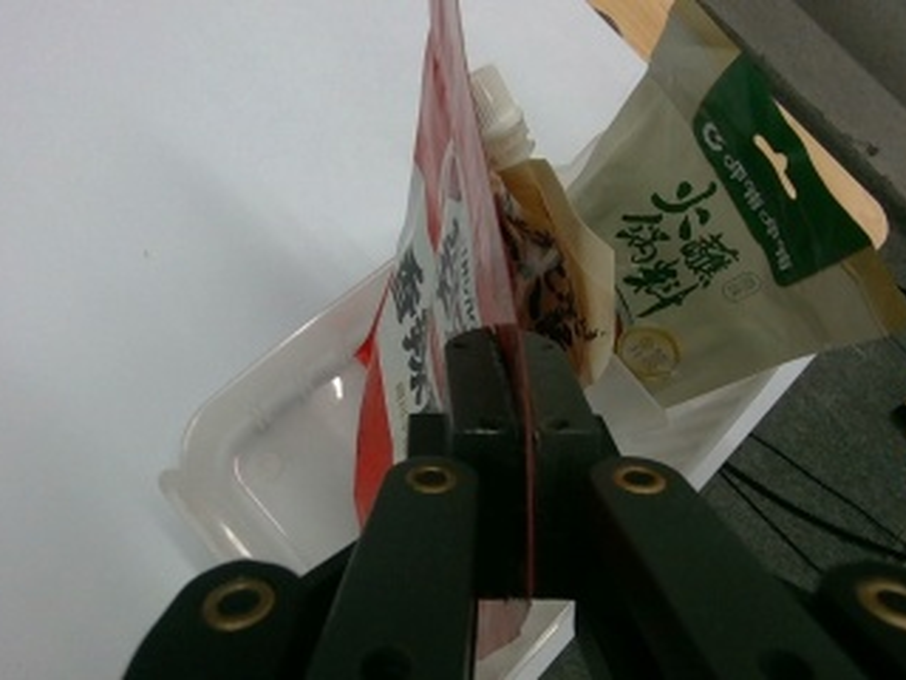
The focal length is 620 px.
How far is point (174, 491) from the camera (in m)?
0.28
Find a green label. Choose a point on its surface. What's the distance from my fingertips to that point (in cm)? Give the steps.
Where the fingertips would meet: at (492, 375), depth ≈ 11.2 cm
Green label: at (805, 230), depth ≈ 19.7 cm
Ahead = object depth - fingertip depth = 19.7 - 11.2 = 8.5 cm
Right of the fingertips ≈ 10.8 cm
Down from the fingertips ≈ -4.1 cm
Distance = sqrt(ahead^2 + right^2 + down^2) = sqrt(8.5^2 + 10.8^2 + (-4.1)^2) = 14.3 cm
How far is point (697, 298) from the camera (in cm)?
25.8
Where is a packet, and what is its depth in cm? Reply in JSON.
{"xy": [754, 284], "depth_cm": 23.5}
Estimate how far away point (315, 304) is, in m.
0.32
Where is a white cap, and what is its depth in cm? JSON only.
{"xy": [508, 145], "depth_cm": 17.8}
